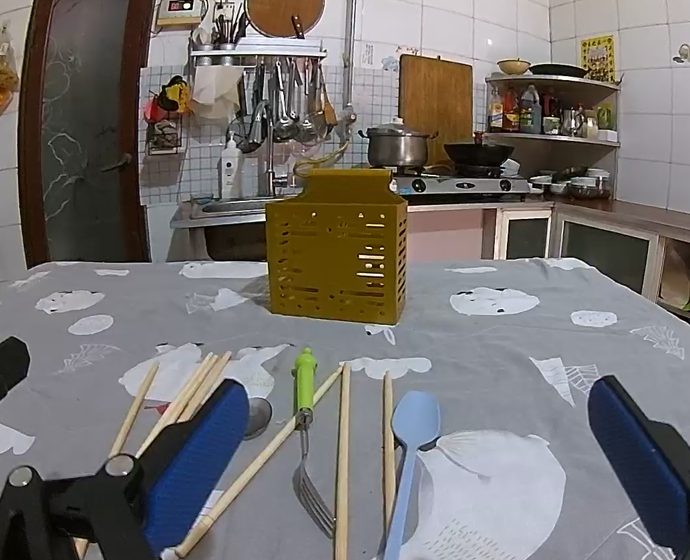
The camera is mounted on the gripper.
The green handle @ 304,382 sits 31 cm from the camera.
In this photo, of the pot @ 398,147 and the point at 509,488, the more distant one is the pot @ 398,147.
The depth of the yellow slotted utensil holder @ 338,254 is 44 cm.
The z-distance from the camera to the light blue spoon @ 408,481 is 22 cm.
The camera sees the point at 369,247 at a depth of 43 cm.
